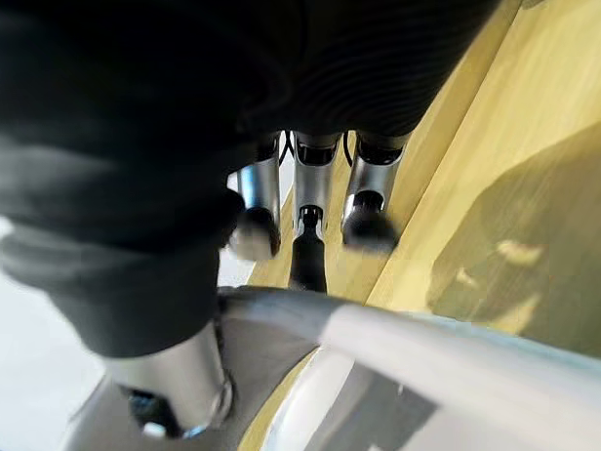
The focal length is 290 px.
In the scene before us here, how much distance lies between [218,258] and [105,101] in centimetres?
3.4

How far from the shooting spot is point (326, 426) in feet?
0.30

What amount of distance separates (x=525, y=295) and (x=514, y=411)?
0.05 meters

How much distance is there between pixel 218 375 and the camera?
0.07 meters

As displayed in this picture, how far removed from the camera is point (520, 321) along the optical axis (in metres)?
0.07

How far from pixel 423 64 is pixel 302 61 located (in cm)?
2.7

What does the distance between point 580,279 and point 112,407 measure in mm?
109

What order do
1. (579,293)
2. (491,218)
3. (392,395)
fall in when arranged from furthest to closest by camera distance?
(491,218) > (392,395) > (579,293)

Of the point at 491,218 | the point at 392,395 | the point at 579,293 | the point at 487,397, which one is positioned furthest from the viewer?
the point at 491,218

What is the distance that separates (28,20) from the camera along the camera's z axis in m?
0.03

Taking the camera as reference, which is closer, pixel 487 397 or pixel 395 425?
pixel 487 397

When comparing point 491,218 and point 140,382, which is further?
point 491,218

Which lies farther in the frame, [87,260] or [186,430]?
[186,430]

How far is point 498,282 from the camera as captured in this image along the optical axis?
0.291 ft

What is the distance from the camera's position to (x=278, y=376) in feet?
0.29

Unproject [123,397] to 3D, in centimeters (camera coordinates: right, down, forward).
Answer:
(-4.1, 4.0, 6.4)

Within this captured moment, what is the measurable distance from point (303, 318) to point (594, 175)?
7.9cm

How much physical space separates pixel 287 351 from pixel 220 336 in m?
0.02

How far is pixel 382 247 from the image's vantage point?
0.11 metres

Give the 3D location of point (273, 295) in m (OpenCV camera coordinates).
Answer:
(-0.007, 0.018, 0.075)

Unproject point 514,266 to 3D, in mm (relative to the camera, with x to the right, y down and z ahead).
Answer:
(61, 12, 85)

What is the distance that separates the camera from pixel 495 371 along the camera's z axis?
0.144 feet

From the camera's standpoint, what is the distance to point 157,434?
6.4 cm
